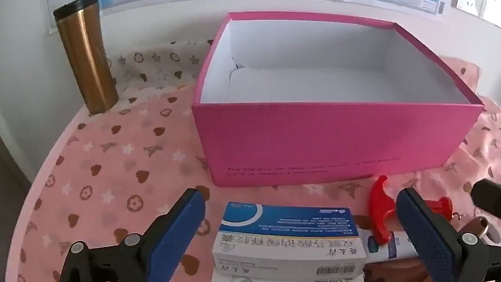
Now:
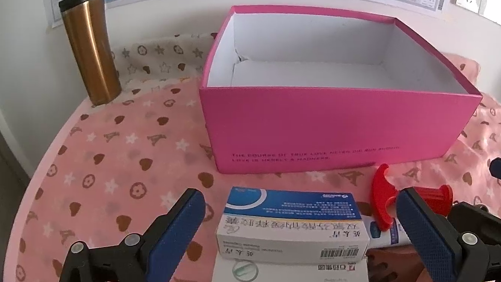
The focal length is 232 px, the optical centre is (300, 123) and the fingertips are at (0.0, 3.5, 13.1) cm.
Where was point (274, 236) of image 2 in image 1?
[270, 254]
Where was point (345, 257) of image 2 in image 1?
[342, 274]
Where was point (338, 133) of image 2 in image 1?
[337, 146]
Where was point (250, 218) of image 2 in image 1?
[246, 235]
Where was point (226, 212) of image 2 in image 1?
[221, 230]
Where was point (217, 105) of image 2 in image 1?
[211, 122]
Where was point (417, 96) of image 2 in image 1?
[418, 108]
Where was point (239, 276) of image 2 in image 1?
out of view
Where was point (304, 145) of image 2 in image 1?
[302, 159]
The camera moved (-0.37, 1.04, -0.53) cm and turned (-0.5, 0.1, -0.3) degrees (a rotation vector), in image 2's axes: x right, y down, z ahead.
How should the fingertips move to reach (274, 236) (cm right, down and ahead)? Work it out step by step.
Same point in image 1: (270, 254)
Lens distortion: too large to triangulate
Estimated depth ≈ 14.4 cm
Right of the camera ≈ -1.8 cm
Down from the camera ≈ 7.7 cm
From the fingertips = (right, down, depth) - fingertips = (-1.8, 7.7, 14.4) - (0.0, 3.5, 13.1) = (-1.8, 4.2, 1.3) cm
Would closing now pinch that exact spot? no
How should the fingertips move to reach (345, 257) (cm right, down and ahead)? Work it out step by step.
Same point in image 1: (342, 274)
Lens distortion: too large to triangulate
Estimated depth ≈ 15.0 cm
Right of the camera ≈ 3.3 cm
Down from the camera ≈ 10.0 cm
From the fingertips = (right, down, depth) - fingertips = (3.3, 10.0, 15.0) - (0.0, 3.5, 13.1) = (3.3, 6.5, 1.9) cm
Would closing now pinch that exact spot? no
